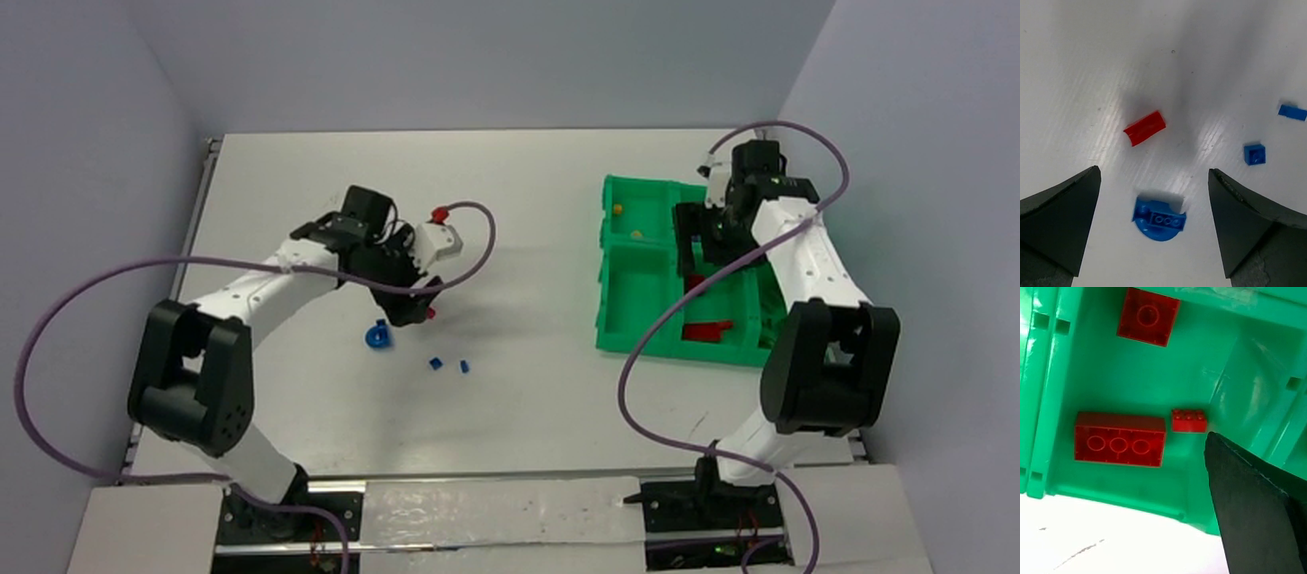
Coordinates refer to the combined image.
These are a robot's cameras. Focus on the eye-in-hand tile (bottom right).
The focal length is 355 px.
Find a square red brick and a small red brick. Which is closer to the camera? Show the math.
Square red brick: pixel (1148, 317), depth ≈ 21.1 cm
Small red brick: pixel (1190, 419), depth ≈ 25.2 cm
Comparison: 21.1 < 25.2
Closer: square red brick
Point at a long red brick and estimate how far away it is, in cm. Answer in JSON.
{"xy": [1120, 438], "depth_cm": 25.2}
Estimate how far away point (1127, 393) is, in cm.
25.7
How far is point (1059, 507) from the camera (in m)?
0.319
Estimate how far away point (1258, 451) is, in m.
0.186
